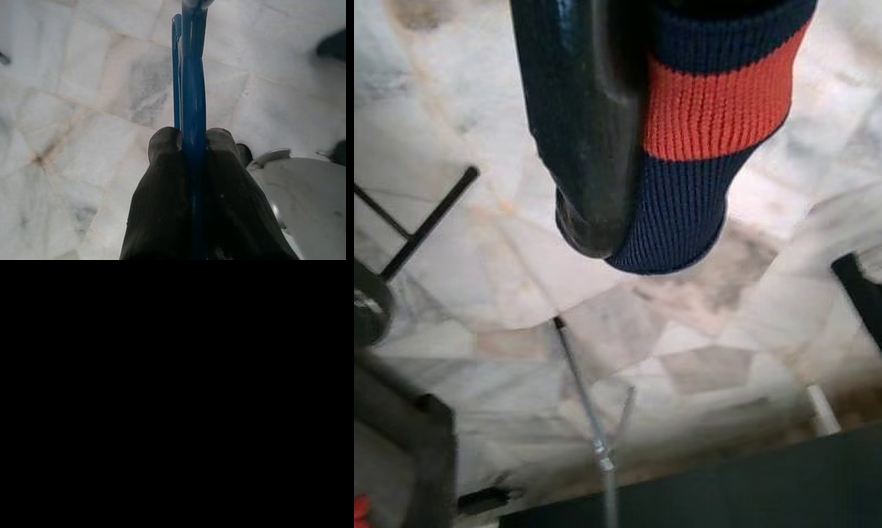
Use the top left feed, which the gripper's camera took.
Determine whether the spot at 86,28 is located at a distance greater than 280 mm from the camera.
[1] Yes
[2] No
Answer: 1
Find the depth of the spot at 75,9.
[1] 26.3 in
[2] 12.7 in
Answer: 1
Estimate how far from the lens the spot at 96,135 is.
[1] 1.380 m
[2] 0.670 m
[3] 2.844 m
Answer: 2
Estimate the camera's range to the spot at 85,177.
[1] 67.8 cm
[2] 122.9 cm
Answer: 1
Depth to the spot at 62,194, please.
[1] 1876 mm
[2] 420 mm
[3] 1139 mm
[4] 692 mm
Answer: 4
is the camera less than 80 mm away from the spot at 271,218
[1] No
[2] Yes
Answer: 2
